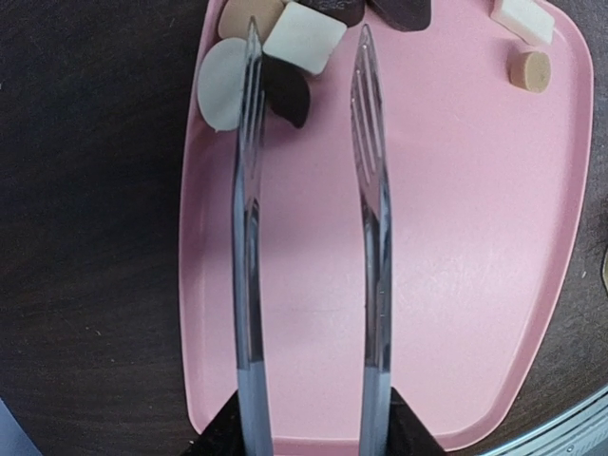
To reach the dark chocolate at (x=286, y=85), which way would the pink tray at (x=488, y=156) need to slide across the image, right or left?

Left

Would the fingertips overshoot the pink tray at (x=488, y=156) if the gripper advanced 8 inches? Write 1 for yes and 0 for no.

1

